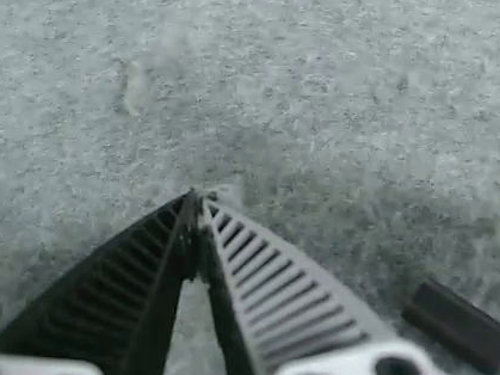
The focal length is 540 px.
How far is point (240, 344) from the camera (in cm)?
8.3
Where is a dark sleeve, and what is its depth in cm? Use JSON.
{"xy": [456, 324], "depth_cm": 18.0}
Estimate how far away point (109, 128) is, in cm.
26.9
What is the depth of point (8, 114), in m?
0.28
